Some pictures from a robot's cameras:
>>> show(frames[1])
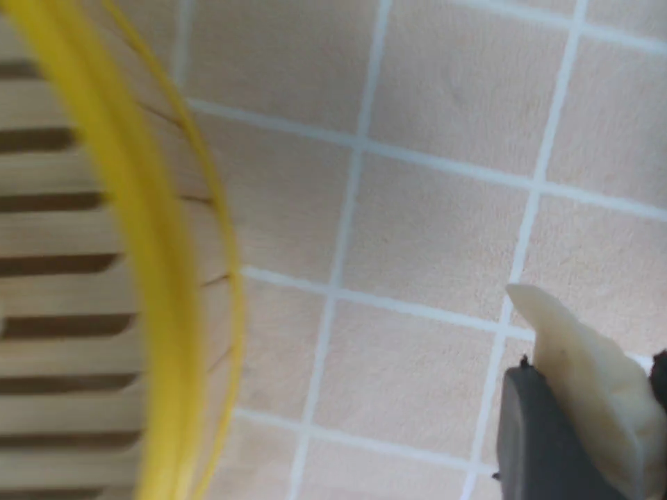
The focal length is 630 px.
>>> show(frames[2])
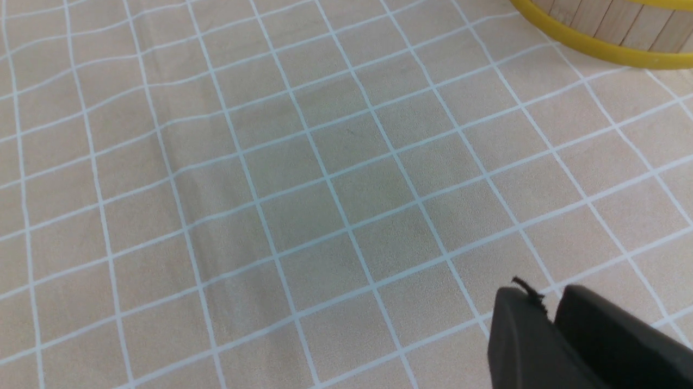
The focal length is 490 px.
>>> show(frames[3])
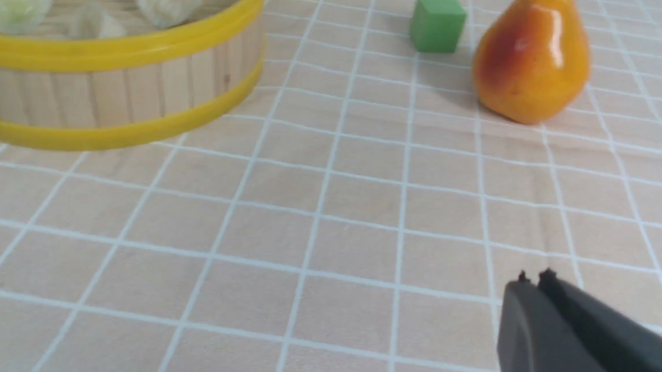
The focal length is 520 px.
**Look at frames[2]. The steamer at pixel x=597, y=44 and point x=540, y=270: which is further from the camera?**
steamer at pixel x=597, y=44

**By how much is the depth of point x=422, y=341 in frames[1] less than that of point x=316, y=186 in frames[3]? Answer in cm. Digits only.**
15.2

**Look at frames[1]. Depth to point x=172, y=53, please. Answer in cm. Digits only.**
15.8

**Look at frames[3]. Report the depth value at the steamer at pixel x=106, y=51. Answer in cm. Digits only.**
28.9

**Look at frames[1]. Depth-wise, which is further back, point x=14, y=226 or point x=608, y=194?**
point x=608, y=194

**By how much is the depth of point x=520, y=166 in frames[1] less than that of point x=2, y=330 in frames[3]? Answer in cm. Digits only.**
7.1

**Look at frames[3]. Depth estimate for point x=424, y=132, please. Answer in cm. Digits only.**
37.3

